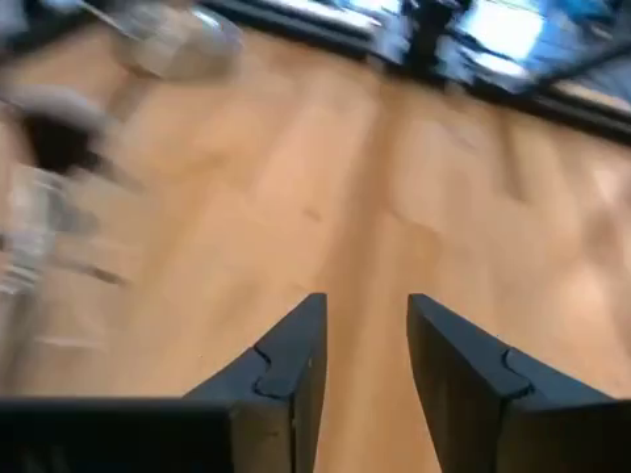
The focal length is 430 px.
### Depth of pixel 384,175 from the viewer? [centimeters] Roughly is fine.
38 cm

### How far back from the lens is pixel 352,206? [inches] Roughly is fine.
14 in

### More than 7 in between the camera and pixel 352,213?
yes

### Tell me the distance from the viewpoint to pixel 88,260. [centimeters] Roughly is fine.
26 cm

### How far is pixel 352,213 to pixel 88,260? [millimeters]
186 mm

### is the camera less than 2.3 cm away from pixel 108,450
no

